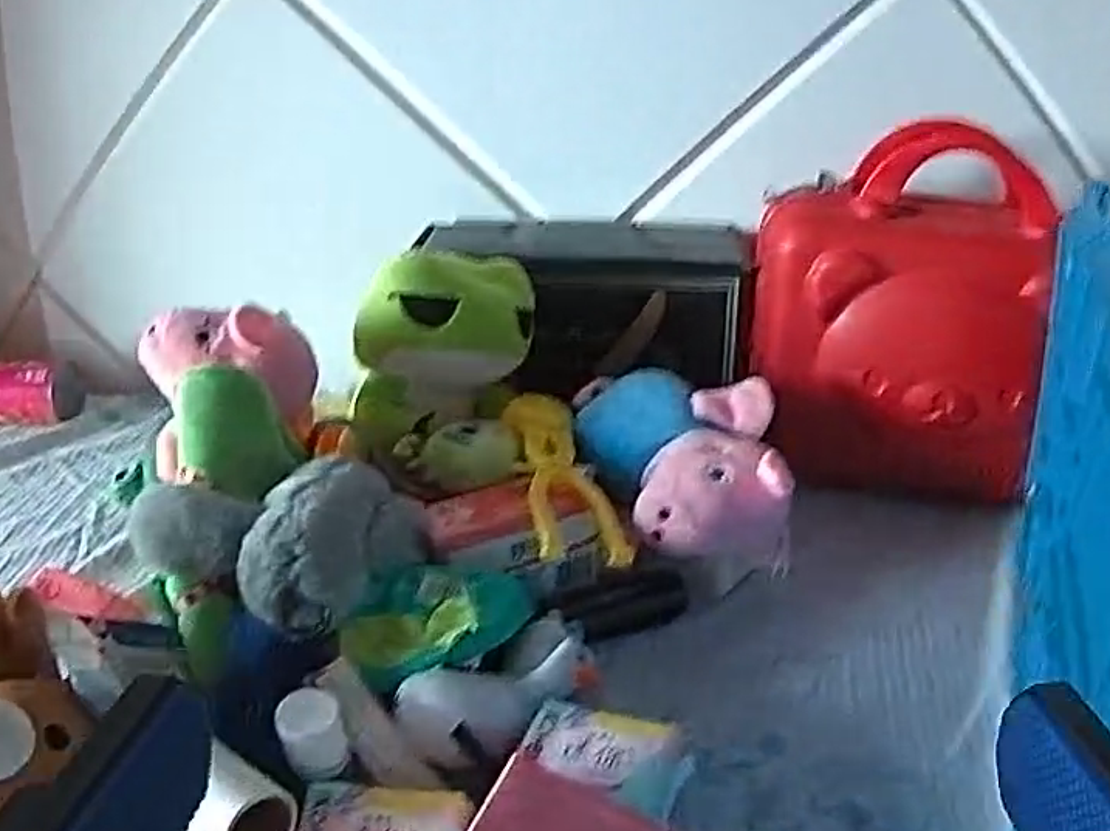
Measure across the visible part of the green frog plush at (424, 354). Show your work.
Real size ≈ 12.1 cm
Edge pixels: (355, 354), (525, 354)
Size in the image = 525 - 355 = 170 px
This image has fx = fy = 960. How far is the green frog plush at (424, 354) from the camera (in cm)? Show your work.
Depth = focal length × real size / size in the image = 960 × 12.1 / 170 = 68.3 cm
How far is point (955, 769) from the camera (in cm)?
49.5
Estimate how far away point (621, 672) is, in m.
0.583
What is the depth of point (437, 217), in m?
0.853
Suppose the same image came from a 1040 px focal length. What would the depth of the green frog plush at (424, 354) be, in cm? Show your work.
Depth = focal length × real size / size in the image = 1040 × 12.1 / 170 = 74.0 cm
